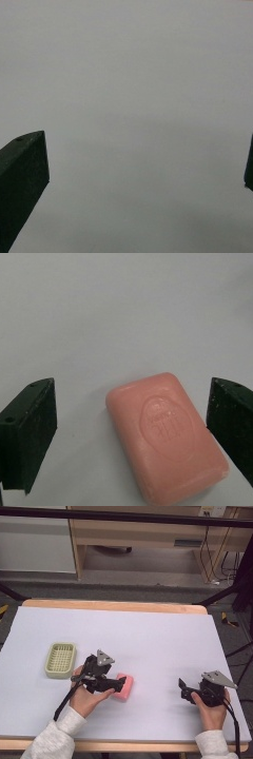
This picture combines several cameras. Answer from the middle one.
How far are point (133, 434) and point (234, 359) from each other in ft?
0.421

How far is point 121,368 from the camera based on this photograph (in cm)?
19.2

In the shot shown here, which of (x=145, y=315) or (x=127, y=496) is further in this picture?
(x=145, y=315)

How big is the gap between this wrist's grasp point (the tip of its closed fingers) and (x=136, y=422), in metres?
0.033

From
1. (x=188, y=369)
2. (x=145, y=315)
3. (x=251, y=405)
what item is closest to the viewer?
(x=251, y=405)

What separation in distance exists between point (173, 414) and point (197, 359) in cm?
7.9

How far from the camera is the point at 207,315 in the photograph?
0.235 m

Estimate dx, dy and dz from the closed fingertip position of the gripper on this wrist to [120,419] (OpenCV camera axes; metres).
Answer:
(-0.004, 0.018, 0.029)

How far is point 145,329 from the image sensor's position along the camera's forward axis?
21.6 cm

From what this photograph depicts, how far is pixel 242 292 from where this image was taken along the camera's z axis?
25.9cm

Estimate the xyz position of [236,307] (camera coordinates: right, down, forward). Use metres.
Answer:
(0.113, -0.075, 0.246)

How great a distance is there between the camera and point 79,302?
0.224 m

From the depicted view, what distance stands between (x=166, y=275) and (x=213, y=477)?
8.42 inches

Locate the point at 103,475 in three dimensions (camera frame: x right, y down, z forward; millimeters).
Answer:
(-15, 63, 150)

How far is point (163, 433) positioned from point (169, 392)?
2.8 centimetres

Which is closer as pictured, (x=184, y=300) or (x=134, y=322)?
(x=134, y=322)

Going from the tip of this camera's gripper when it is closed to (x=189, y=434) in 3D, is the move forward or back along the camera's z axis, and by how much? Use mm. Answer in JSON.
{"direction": "forward", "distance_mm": 27}

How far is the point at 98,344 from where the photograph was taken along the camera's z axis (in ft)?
0.662

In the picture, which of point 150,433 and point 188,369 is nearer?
point 150,433

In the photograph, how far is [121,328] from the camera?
214 millimetres

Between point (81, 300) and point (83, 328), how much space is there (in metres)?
0.038

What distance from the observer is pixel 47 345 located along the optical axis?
0.640 feet

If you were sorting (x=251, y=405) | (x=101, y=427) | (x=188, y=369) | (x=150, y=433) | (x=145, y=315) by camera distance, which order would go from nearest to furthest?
(x=251, y=405) < (x=150, y=433) < (x=101, y=427) < (x=188, y=369) < (x=145, y=315)

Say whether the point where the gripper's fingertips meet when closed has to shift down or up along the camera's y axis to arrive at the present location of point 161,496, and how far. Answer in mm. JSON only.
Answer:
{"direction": "down", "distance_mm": 55}

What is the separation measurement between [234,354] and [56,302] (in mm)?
174

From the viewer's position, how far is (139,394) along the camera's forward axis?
0.492ft

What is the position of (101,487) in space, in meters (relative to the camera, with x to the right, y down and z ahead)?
(-0.016, 0.070, 0.146)
